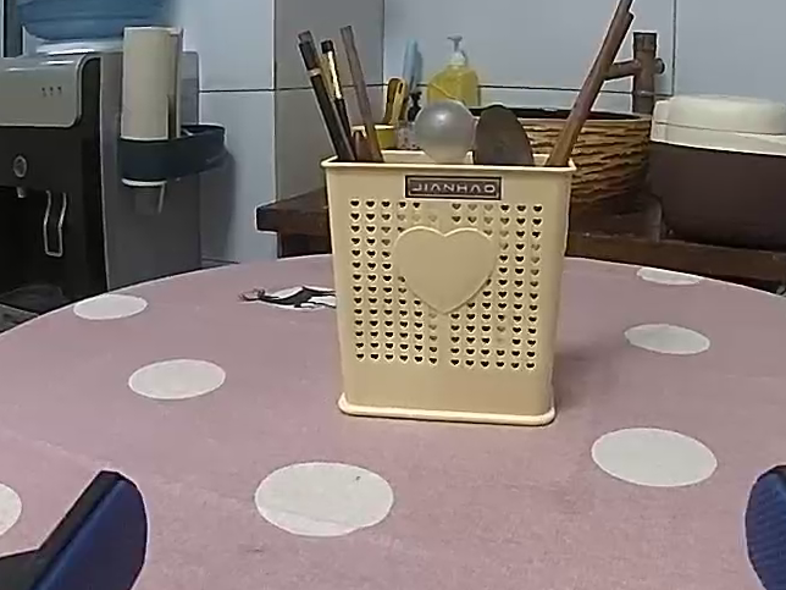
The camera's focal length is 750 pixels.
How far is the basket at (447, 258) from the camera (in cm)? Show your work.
Real span ≈ 13.0 cm
Opposite edges: (335, 280), (559, 294)
Span in the image = √((559 - 335)² + (294 - 280)²) = 224 px
Depth = focal length × real span / span in the image = 750 × 13.0 / 224 = 43.5 cm
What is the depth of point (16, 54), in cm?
120.6
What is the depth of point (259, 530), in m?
0.329
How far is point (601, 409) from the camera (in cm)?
46.6
